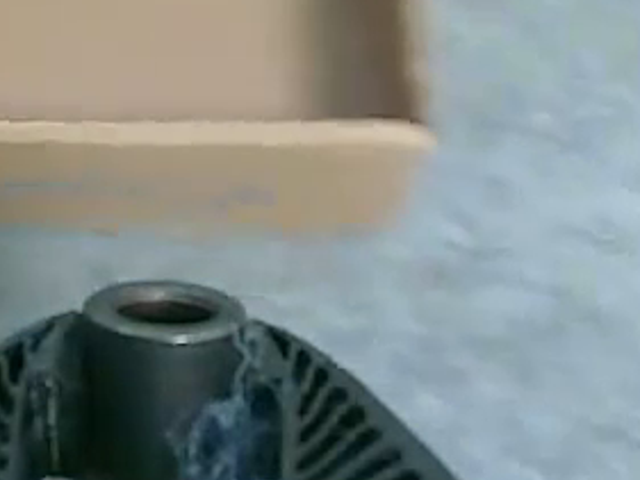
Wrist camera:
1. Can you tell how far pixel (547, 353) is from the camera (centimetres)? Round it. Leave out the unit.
25
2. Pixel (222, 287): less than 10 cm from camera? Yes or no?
No.
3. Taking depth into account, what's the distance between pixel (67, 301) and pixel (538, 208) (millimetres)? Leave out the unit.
120
